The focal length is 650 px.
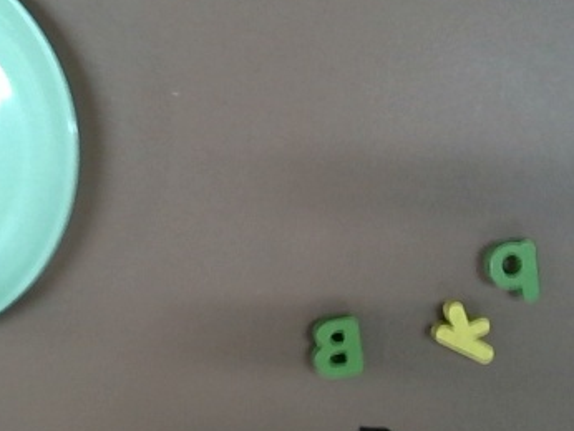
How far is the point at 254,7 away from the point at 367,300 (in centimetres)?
16.0

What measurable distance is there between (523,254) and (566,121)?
0.07 metres

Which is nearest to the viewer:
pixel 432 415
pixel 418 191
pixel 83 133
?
pixel 83 133

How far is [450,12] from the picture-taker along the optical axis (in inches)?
12.82

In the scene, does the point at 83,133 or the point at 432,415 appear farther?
the point at 432,415

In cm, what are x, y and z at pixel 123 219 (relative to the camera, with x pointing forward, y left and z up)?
(32.1, 8.4, -0.2)

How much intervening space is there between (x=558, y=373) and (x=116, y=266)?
24.4cm

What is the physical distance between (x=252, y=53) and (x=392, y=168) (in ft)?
0.30

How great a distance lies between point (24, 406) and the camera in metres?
0.33

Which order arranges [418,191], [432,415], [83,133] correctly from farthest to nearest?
[432,415] → [418,191] → [83,133]

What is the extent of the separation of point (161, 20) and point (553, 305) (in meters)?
0.25

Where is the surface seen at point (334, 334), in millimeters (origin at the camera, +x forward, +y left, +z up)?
(344, -24, -63)

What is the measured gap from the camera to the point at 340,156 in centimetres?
33.0

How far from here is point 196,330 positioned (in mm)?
336

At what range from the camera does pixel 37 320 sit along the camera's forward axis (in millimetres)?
324

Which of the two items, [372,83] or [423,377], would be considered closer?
[372,83]

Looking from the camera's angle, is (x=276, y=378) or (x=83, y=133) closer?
(x=83, y=133)

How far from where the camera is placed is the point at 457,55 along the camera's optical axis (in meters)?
0.33

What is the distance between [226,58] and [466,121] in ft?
0.41

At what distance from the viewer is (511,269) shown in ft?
1.15

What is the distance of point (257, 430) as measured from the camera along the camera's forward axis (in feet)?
1.15

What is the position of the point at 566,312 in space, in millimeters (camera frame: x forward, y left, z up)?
(359, -147, -52)

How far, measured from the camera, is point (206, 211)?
1.070 feet
